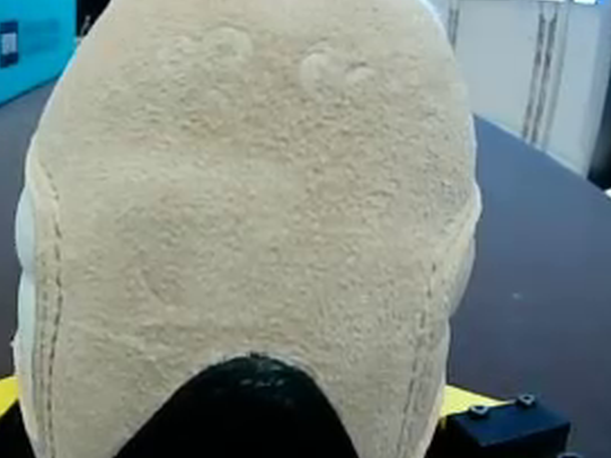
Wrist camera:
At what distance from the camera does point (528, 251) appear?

Roughly 276 millimetres

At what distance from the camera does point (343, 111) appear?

Roughly 63 millimetres

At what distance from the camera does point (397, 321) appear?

Roughly 66 millimetres

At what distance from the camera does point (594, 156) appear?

Roughly 1702 millimetres

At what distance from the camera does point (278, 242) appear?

Roughly 62 millimetres

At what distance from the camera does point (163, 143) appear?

Roughly 60 millimetres

